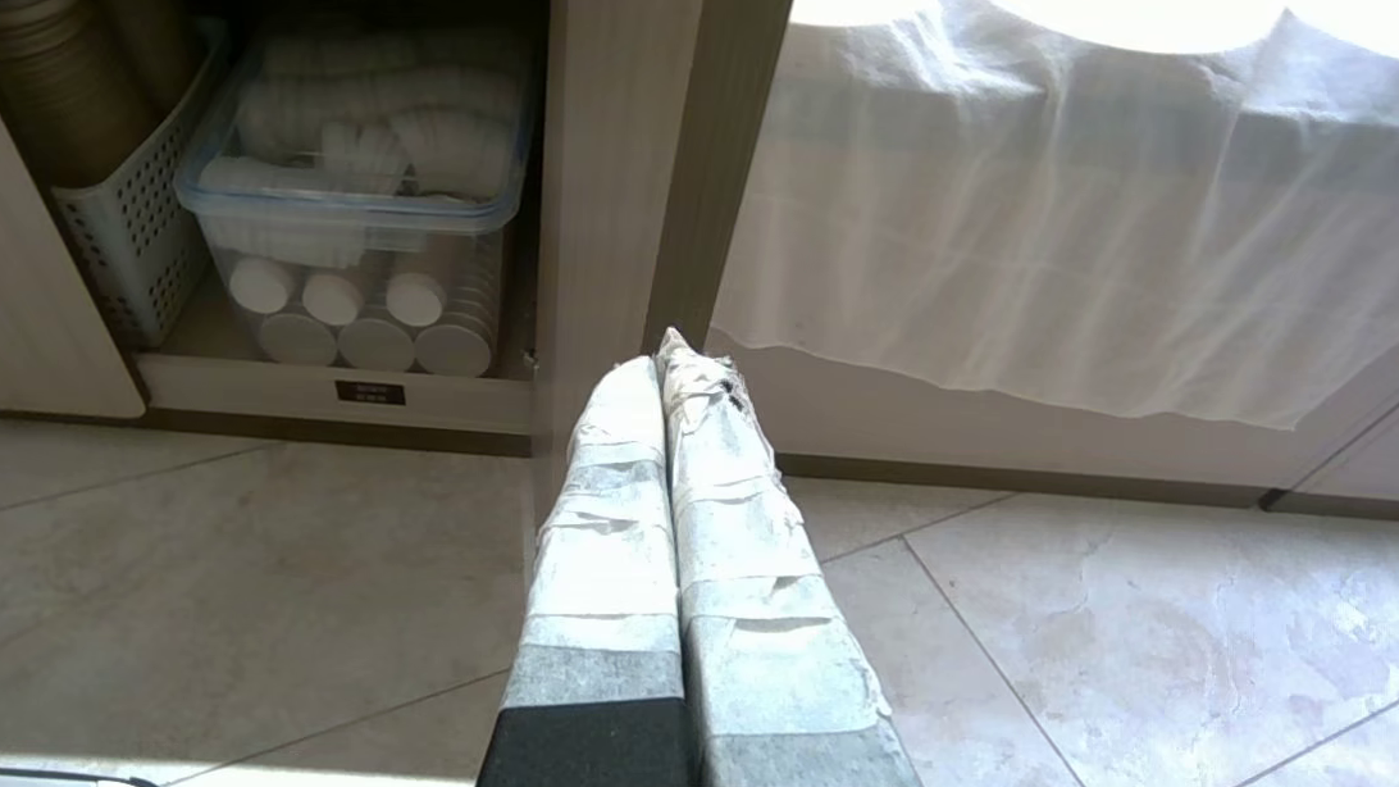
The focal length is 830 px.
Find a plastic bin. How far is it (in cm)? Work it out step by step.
Location: (354, 171)
Edges: (174, 183), (519, 204)
Apparent size = sqrt((519 - 174)^2 + (204 - 183)^2) = 346 px
Real size: about 30.3 cm
Distance from the camera = focal length * real size / apparent size = 830 * 30.3 / 346 = 72.7 cm
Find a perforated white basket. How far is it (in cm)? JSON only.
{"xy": [137, 237], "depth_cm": 80.6}
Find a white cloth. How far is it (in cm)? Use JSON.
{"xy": [1071, 222], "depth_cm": 64.9}
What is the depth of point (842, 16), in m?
0.576
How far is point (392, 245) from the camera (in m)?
0.726
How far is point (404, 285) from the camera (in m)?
0.793
